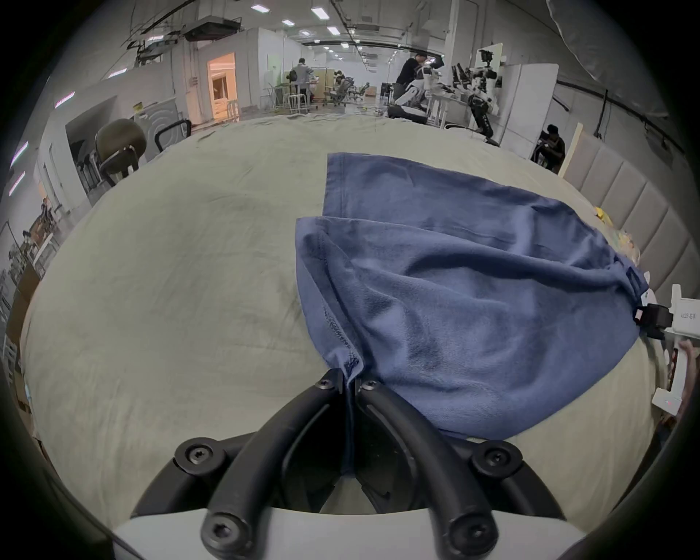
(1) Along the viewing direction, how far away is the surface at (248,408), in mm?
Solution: 83 mm.
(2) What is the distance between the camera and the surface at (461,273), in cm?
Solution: 14.2 cm.
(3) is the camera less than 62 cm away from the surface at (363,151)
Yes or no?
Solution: Yes.
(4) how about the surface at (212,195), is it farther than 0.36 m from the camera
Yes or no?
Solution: No.
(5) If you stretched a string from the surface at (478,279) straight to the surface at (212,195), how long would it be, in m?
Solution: 0.295 m.
